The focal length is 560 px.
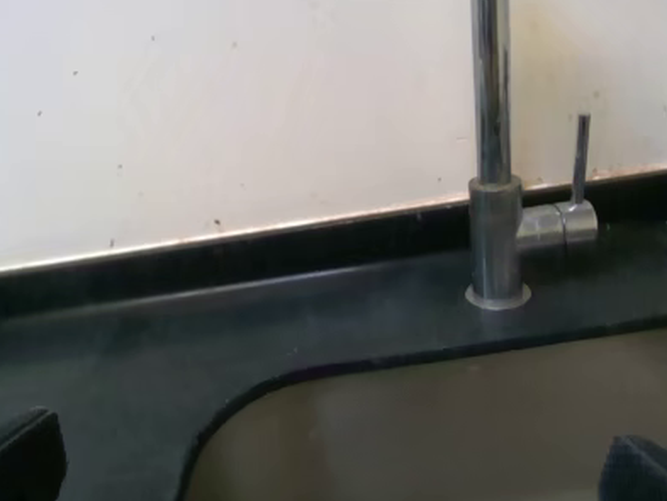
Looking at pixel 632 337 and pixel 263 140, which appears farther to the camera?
pixel 263 140

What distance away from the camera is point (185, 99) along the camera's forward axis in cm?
45.3

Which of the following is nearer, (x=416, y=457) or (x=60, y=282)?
(x=416, y=457)

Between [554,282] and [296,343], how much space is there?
0.20 meters

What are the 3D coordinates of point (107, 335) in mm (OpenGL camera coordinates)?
(-187, -71, -458)

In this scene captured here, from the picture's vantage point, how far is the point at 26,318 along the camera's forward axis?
19.85 inches

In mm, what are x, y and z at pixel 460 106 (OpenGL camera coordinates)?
(106, 120, -464)

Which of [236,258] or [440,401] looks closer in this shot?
[440,401]

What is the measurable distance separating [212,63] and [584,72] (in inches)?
11.96

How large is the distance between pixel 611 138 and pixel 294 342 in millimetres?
324

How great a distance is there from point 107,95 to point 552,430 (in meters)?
0.43

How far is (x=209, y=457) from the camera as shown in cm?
33.5

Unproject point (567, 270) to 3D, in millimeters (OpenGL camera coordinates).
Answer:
(185, -16, -436)

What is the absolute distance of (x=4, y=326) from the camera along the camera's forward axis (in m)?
0.50

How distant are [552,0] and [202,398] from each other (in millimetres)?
398

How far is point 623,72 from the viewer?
0.46 meters

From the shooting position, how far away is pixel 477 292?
41.9cm

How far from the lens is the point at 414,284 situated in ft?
1.49

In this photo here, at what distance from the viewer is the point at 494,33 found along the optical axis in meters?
0.35

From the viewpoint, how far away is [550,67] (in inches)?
17.89

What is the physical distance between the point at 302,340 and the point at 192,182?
0.17m
